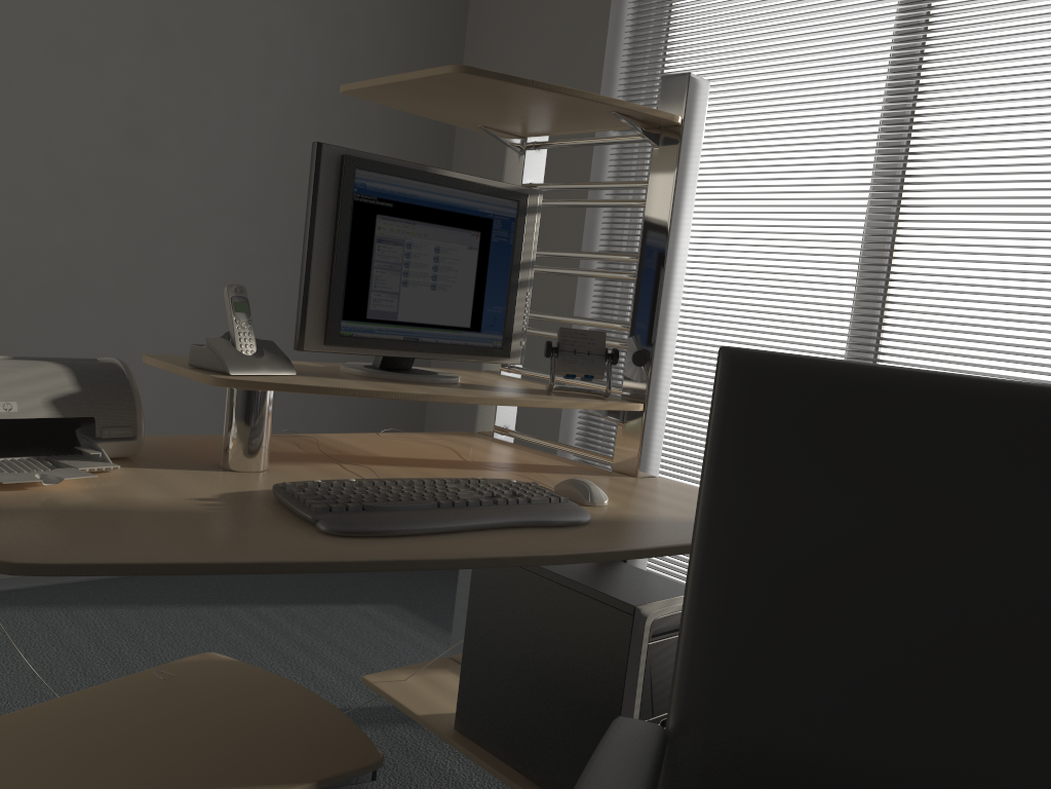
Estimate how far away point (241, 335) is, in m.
1.543
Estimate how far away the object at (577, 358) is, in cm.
190.9
